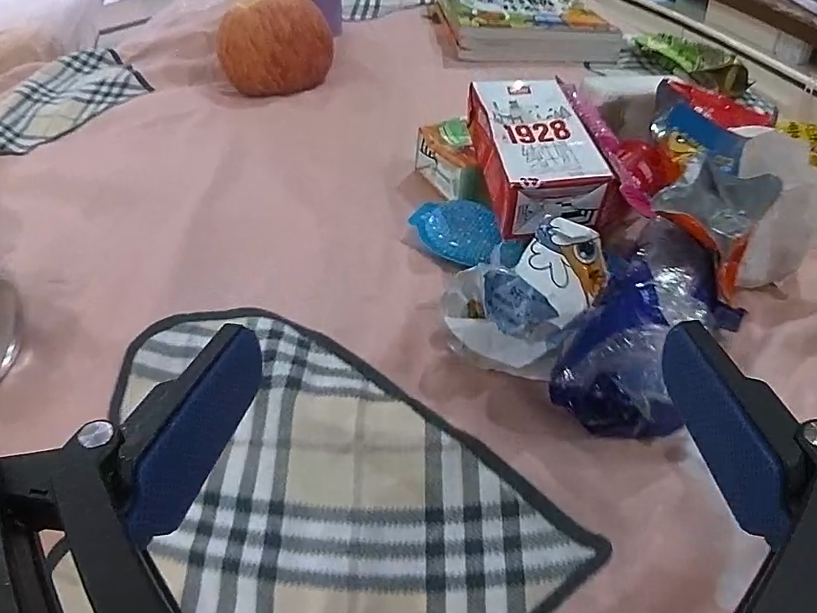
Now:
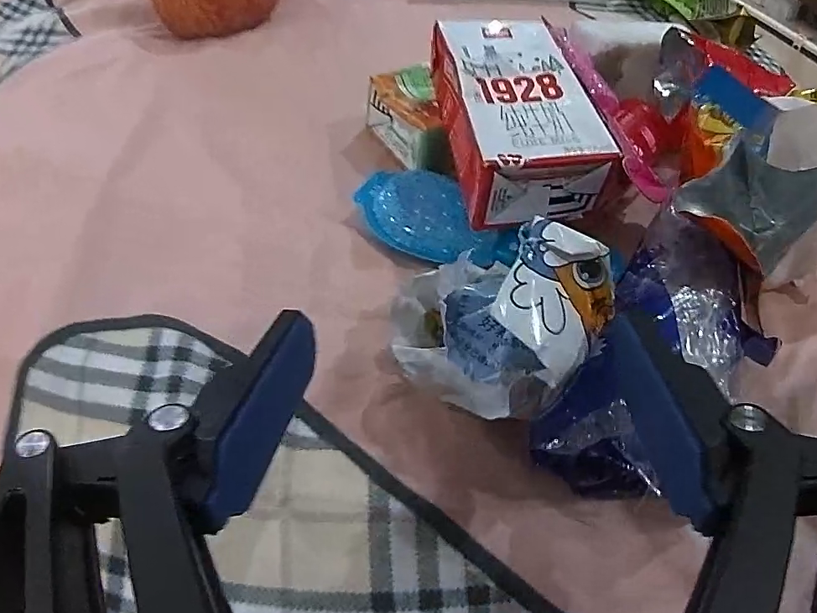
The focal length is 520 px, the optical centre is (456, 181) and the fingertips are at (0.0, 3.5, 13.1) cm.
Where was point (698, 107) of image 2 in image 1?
[668, 135]
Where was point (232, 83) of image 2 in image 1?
[299, 134]
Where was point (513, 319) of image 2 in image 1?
[531, 277]
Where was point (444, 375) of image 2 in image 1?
[483, 336]
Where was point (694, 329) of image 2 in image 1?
[672, 299]
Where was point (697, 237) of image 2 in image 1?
[675, 233]
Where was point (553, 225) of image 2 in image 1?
[559, 219]
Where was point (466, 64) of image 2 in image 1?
[496, 114]
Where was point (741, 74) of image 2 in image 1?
[717, 112]
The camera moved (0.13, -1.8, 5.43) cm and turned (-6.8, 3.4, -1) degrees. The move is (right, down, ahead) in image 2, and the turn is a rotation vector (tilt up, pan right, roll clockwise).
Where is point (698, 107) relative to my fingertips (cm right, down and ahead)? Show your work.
In image 1: (668, 135)
Lens distortion: large, but it has little effect on this depth
Corrected for the turn = (668, 135) rotated by (6.8, -3.4, 1) degrees = (637, 77)
Shift in x = 637 - 698 = -61 px
Pixels from centre = 637 - 456 = 181 px
Depth = (focal length * move right - pixels from centre * move ahead) / shift = (520 * 0.13 - 181 * 5.43) / (-61) = (67.6 - 982.83) / (-61) = -915.23 / (-61) = 15.0 cm
Right of the camera: about 7.6 cm
Down from the camera: about -2.3 cm
From the fingertips = (right, down, depth) - fingertips = (7.6, -2.3, 15.0) - (0.0, 3.5, 13.1) = (7.6, -5.8, 1.9) cm
Between the fingers? no
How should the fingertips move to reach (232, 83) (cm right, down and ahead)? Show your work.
In image 1: (299, 134)
Lens distortion: too large to triangulate
Depth by eye: about 26.5 cm
Right of the camera: about -12.4 cm
Down from the camera: about -5.4 cm
From the fingertips = (right, down, depth) - fingertips = (-12.4, -5.4, 26.5) - (0.0, 3.5, 13.1) = (-12.4, -8.9, 13.4) cm
Between the fingers? no
